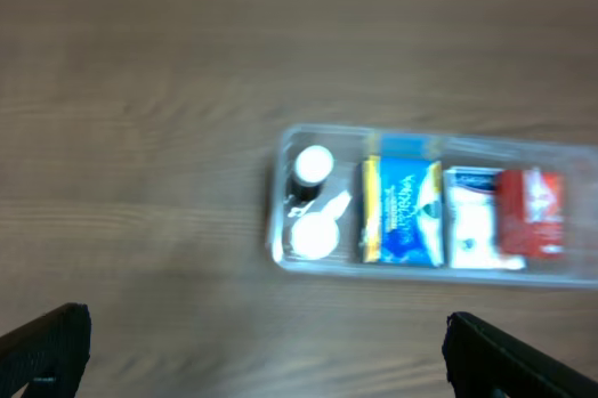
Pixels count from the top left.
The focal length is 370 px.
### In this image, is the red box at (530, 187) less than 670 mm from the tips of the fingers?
Yep

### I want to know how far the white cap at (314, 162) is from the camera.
317 mm

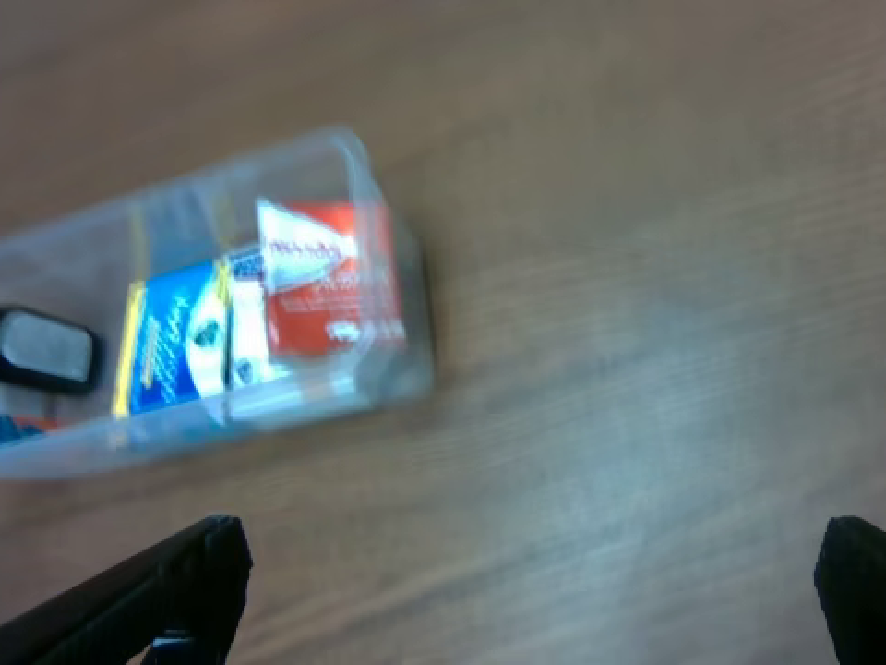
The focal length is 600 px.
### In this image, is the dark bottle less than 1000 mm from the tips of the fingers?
Yep

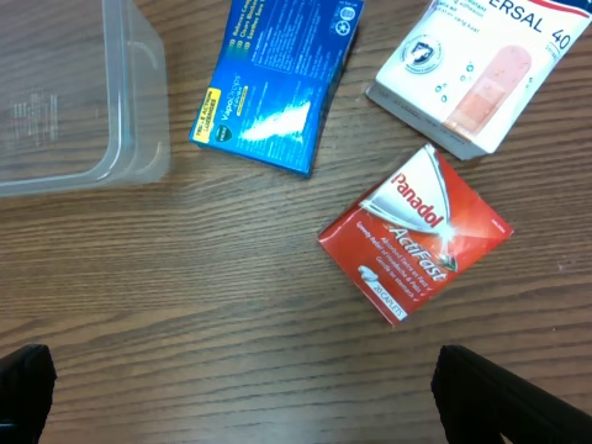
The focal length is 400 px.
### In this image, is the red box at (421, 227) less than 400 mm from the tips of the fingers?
Yep

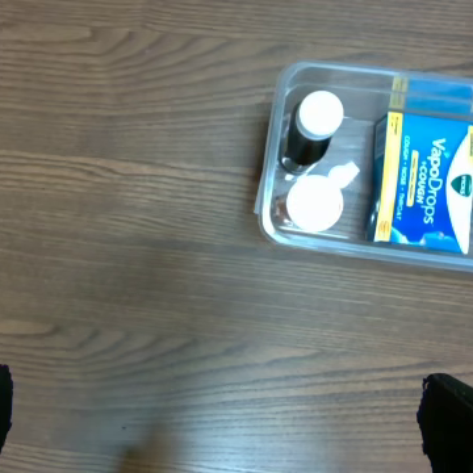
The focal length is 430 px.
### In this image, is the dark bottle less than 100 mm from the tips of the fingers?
Nope

